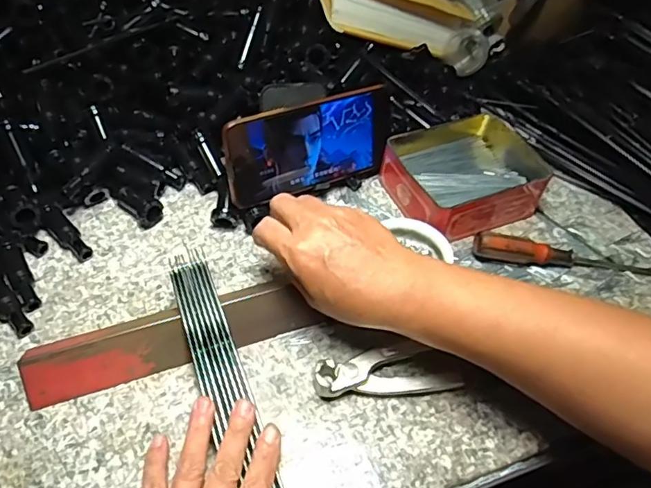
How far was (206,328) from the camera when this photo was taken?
38.1cm

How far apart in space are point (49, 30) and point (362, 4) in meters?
0.324

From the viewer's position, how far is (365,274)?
0.359m

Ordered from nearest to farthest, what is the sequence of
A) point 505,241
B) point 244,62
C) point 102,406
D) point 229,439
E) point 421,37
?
point 229,439, point 102,406, point 505,241, point 244,62, point 421,37

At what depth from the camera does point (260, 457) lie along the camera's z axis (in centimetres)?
33.0

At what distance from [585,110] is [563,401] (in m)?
0.355

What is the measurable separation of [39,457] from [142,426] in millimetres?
67

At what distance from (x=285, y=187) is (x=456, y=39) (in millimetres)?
332

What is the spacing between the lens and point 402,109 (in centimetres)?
54.7

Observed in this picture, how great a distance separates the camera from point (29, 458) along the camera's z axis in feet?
1.111

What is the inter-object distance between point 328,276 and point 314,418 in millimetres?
101

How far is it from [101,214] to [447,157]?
13.45 inches

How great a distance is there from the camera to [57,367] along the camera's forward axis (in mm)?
360

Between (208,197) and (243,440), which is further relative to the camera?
(208,197)

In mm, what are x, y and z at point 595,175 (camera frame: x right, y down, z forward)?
(257, -66, 540)

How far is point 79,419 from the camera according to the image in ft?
1.173

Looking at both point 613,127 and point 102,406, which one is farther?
point 613,127

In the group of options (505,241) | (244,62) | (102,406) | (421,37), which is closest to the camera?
(102,406)

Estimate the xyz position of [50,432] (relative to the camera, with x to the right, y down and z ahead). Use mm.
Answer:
(-185, 128, 350)

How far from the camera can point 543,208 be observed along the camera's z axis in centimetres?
53.2

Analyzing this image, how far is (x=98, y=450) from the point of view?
346mm

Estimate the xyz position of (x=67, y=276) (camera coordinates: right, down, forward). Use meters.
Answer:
(-0.216, 0.027, 0.432)

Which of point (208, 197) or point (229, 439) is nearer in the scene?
point (229, 439)
